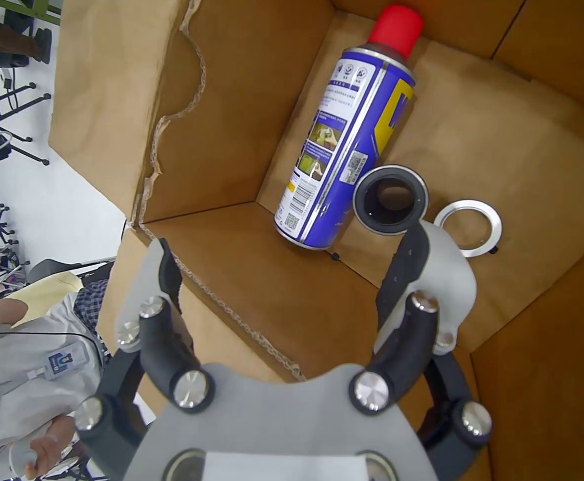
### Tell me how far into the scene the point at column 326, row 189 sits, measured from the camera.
Roughly 18.9 centimeters.

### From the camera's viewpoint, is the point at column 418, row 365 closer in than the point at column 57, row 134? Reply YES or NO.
YES

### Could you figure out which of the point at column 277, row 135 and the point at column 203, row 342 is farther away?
The point at column 277, row 135 is more distant.

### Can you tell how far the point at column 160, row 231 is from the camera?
18.3 centimeters from the camera.

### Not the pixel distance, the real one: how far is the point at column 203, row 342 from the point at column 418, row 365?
Straight line: 13.9 centimeters.

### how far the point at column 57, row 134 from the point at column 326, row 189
Straight line: 23.6 centimeters.

